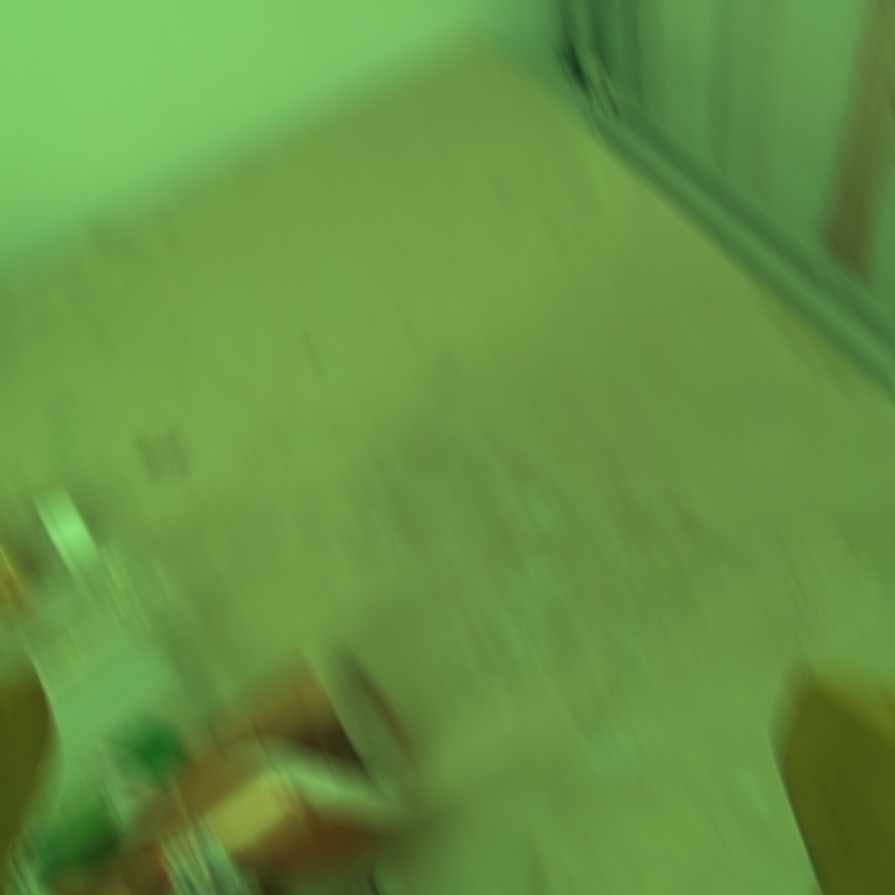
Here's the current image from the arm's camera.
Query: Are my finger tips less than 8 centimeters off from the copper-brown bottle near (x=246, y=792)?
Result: Nope.
